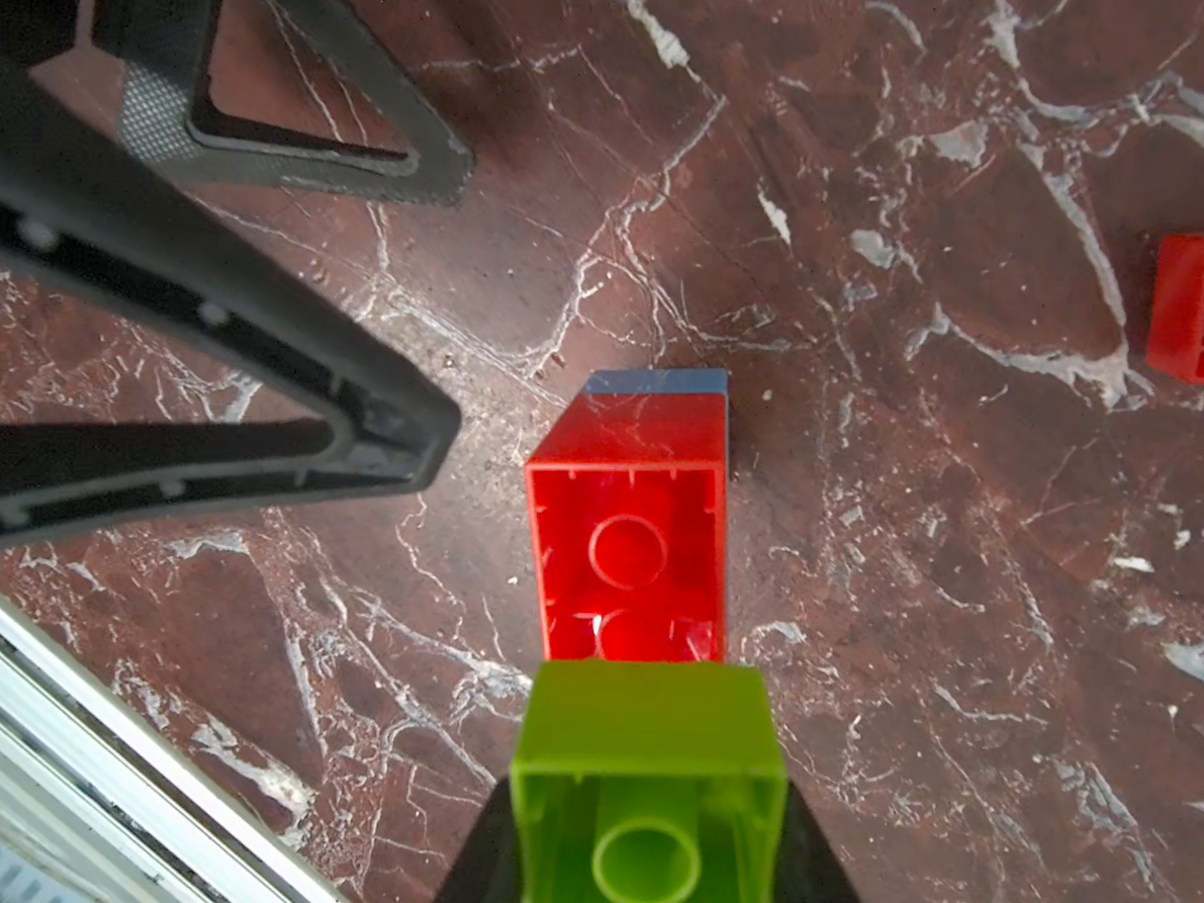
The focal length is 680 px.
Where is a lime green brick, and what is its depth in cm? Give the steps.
Location: (647, 773)
Opposite edges: (516, 823), (779, 830)
Apparent size = √((779 − 516)² + (830 − 823)²) = 263 px
Physical size ≈ 3.2 cm
Distance = focal length × physical size / apparent size = 680 × 3.2 / 263 = 8.3 cm
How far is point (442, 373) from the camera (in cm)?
21.3
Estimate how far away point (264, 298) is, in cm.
7.3
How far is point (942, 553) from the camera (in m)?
0.209
